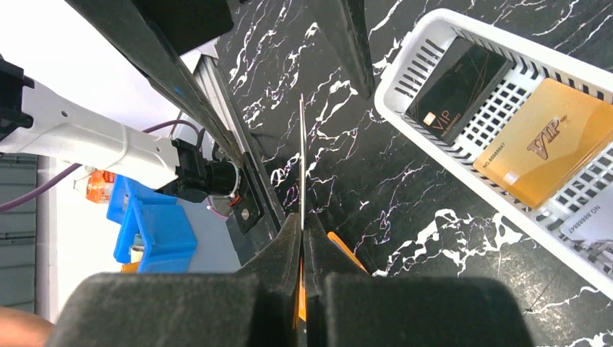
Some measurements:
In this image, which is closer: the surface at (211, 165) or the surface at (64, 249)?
The surface at (211, 165)

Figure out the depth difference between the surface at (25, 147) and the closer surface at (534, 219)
8.1 centimeters

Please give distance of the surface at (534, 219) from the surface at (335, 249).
20.6 centimeters

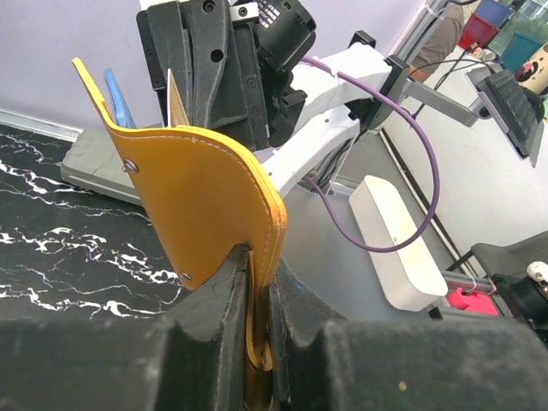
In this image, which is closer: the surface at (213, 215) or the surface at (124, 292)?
The surface at (213, 215)

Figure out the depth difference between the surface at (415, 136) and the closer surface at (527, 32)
52.7 centimeters

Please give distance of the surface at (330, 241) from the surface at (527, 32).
277.4 centimeters

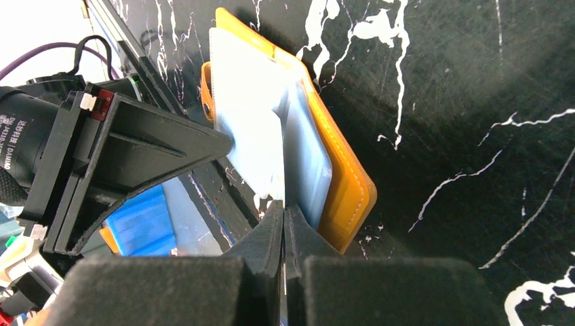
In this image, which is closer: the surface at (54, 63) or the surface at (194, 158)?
The surface at (194, 158)

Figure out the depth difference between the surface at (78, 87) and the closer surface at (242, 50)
19.6 centimeters

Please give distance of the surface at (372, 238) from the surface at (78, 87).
39.1 centimeters

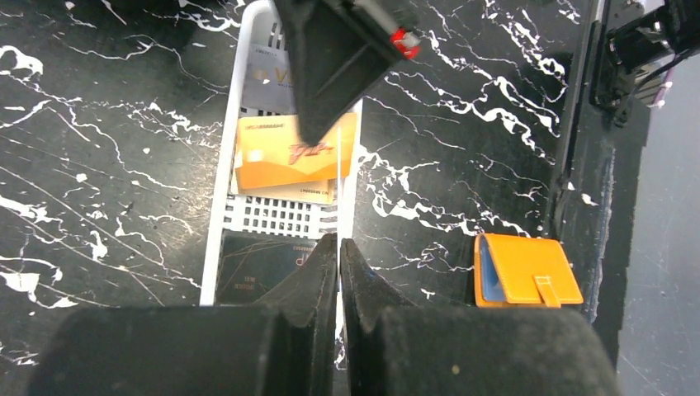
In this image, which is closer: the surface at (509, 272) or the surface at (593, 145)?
The surface at (509, 272)

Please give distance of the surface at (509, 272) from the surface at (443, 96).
19.8 centimeters

